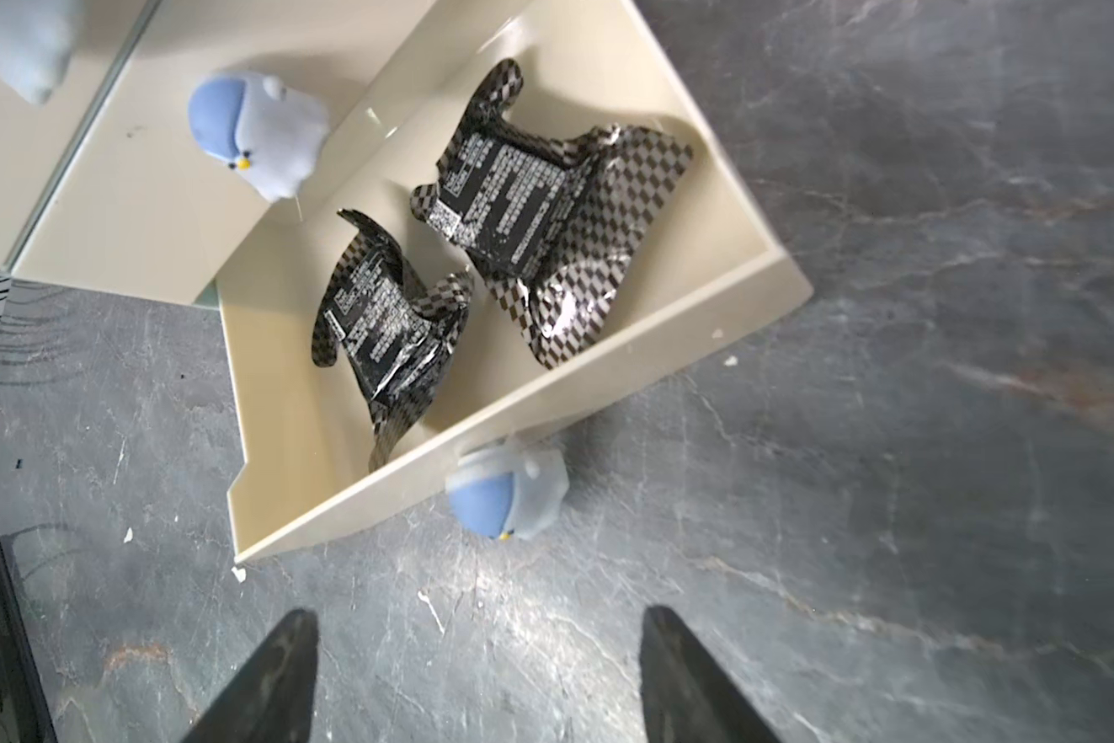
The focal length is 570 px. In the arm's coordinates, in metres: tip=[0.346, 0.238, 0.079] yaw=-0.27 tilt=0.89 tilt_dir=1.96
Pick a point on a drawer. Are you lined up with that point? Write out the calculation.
Drawer: at (537, 5)
Spot straight below the gripper: (642, 554)
Gap right in the picture ≈ -0.026 m
Gap up in the picture ≈ 0.163 m
Picture right, in the arm's axes = (cos(yaw), sin(yaw)) = (cos(-0.27), sin(-0.27)) = (0.964, -0.267)
Picture up, in the arm's axes = (-sin(yaw), cos(yaw)) = (0.267, 0.964)
Move = gap right · picture right + gap up · picture up = -0.026 · (0.964, -0.267) + 0.163 · (0.267, 0.964) = (0.018, 0.164) m
New position = tip + move = (0.346, 0.238) + (0.018, 0.164) = (0.364, 0.402) m
Distance to move = √(0.018² + 0.164²) = 0.165 m
Lined up (within 0.02 m)? 0.165 ≥ 0.02, so no
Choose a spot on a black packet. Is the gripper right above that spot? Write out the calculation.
Black packet: at (391, 321)
Spot straight below the gripper: (642, 554)
Gap right in the picture ≈ -0.077 m
Gap up in the picture ≈ 0.064 m
Picture right, in the arm's axes = (cos(yaw), sin(yaw)) = (cos(-0.27), sin(-0.27)) = (0.964, -0.267)
Picture up, in the arm's axes = (-sin(yaw), cos(yaw)) = (0.267, 0.964)
Move = gap right · picture right + gap up · picture up = -0.077 · (0.964, -0.267) + 0.064 · (0.267, 0.964) = (-0.057, 0.082) m
New position = tip + move = (0.346, 0.238) + (-0.057, 0.082) = (0.289, 0.320) m
Distance to move = √((-0.057)² + 0.082²) = 0.100 m
Lined up (within 0.02 m)? 0.100 ≥ 0.02, so no
